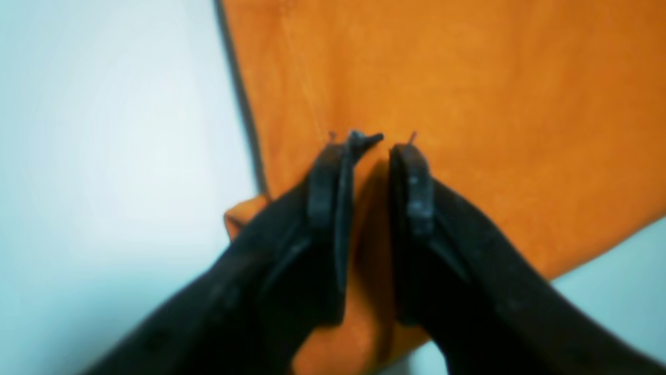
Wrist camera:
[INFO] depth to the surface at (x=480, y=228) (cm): 8
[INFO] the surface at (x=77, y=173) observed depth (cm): 11
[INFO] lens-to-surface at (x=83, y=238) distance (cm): 11
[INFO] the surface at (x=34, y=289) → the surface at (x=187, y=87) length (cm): 6
